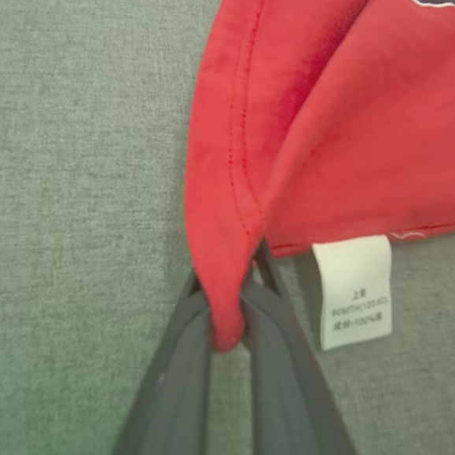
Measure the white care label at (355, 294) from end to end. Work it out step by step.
Real span ≈ 3.3 cm
Edge pixels: (351, 240), (360, 341)
Span in pixels = √((360 - 351)² + (341 - 240)²) = 101 px
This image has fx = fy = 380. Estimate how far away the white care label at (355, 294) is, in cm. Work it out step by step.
Distance from the camera = focal length · real span / span in pixels = 380 · 3.3 / 101 = 12.4 cm
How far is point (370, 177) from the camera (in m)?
0.146
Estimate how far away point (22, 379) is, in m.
0.095
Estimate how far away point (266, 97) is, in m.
0.150
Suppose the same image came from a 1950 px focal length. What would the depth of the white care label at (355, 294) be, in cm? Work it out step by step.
Distance from the camera = focal length · real span / span in pixels = 1950 · 3.3 / 101 = 63.7 cm
